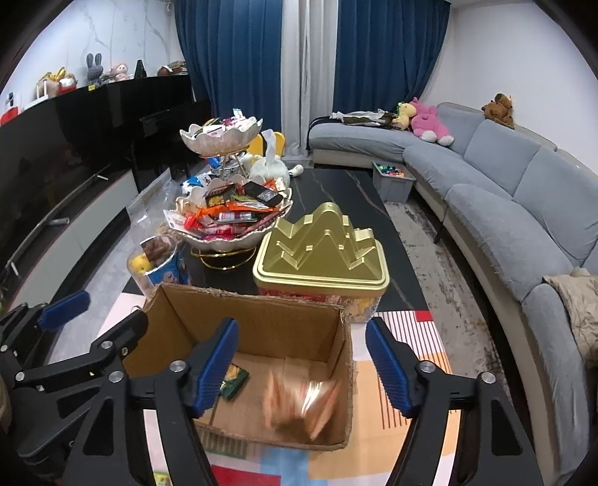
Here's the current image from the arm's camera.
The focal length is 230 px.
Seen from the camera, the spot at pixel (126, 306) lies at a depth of 38.5cm.
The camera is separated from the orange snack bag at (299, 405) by 26.4cm.
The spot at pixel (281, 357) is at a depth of 32.5cm.
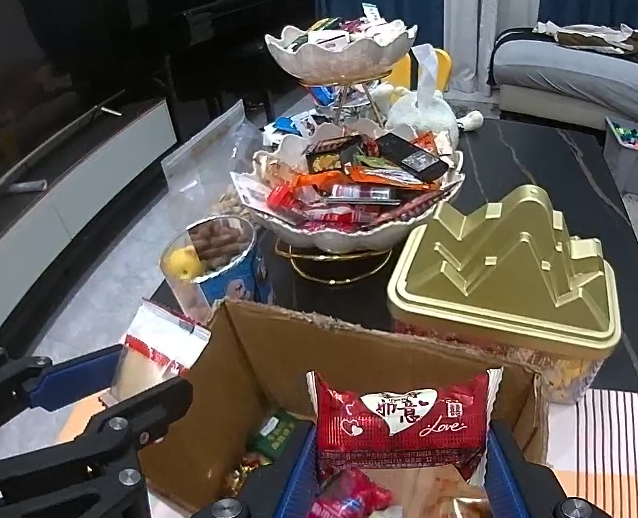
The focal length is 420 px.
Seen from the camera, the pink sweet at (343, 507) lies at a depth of 27.5cm.
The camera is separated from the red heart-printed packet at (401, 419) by 9.9cm.
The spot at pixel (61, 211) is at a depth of 117.4cm.
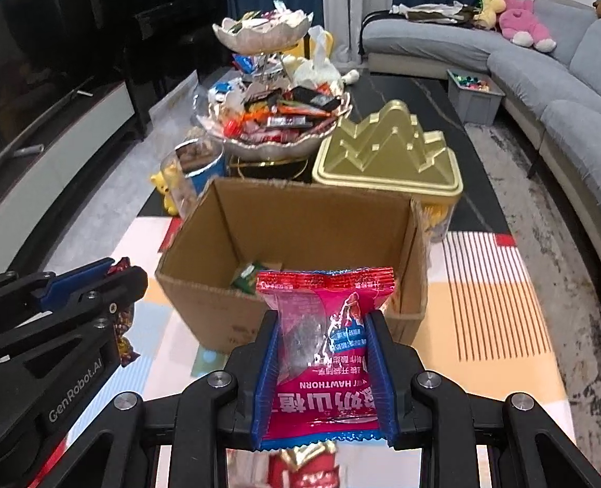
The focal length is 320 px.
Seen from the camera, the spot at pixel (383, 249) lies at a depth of 37.1cm.
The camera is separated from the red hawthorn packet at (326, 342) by 10.4cm.
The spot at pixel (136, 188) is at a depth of 132.8cm.
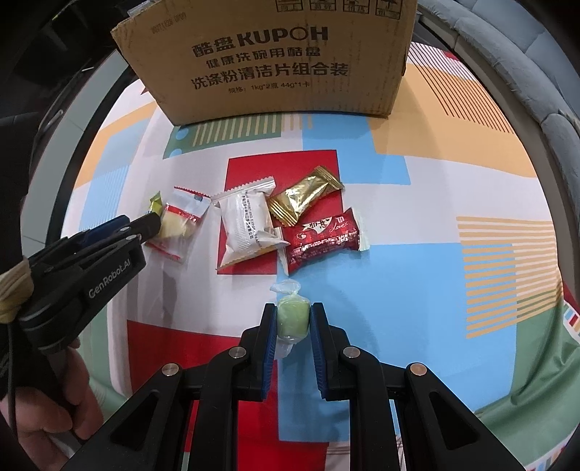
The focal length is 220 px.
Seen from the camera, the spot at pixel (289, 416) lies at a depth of 13.2cm.
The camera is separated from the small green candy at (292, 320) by 11.0cm.
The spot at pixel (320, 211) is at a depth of 16.4cm.
